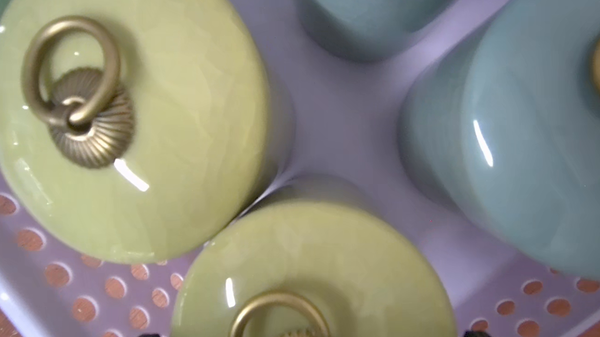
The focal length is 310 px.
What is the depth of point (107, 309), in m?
0.112
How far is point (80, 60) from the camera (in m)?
0.070
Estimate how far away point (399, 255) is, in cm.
7.7
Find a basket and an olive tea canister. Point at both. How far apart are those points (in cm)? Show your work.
Basket: pixel (80, 304), depth ≈ 10.6 cm
Olive tea canister: pixel (141, 121), depth ≈ 7.1 cm
Offset across the image ≈ 6.6 cm
Depth offset = 10.6 − 7.1 = 3.5 cm
Straight-line distance = √(offset across the image² + depth offset²) = √(6.6² + 3.5²) = 7.5 cm
